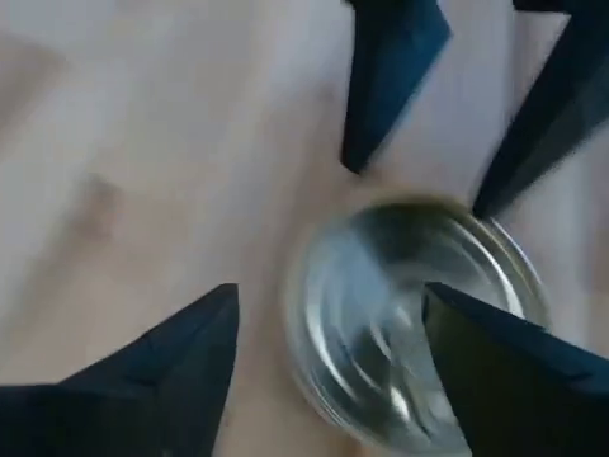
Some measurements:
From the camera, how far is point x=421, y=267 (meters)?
~0.155 m.
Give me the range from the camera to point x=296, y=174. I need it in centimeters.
~19.2 cm.
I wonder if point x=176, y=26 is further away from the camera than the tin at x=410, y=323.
Yep.
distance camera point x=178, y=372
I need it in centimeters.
~6.5 cm.
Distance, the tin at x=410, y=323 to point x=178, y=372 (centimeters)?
~10.1 cm.
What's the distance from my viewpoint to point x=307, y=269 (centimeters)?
~14.7 cm.
